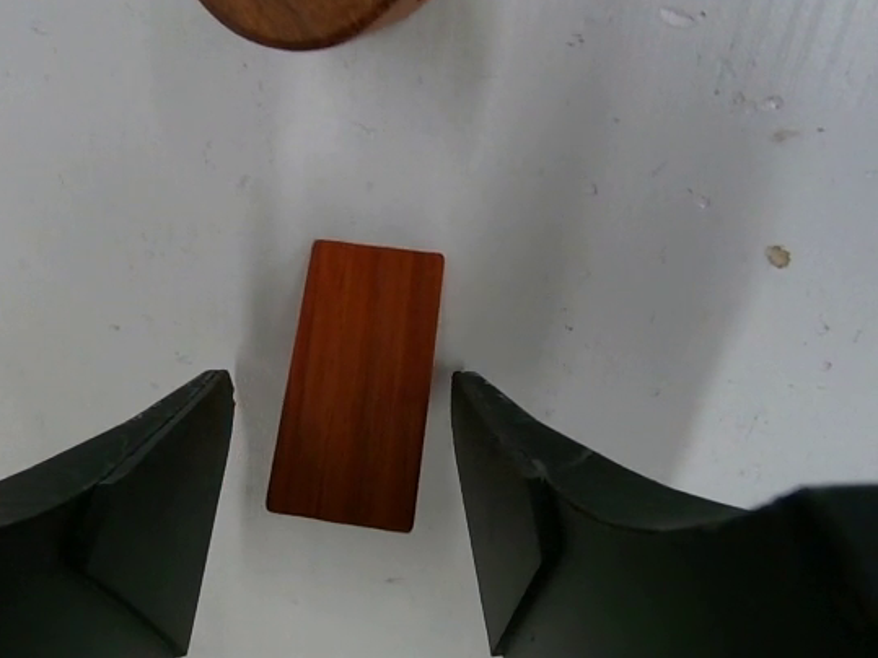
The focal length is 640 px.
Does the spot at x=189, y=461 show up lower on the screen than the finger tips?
Yes.
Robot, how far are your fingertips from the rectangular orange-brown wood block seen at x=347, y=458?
Close to 3 centimeters.
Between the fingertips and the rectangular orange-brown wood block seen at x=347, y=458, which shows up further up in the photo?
The fingertips are further up in the photo.
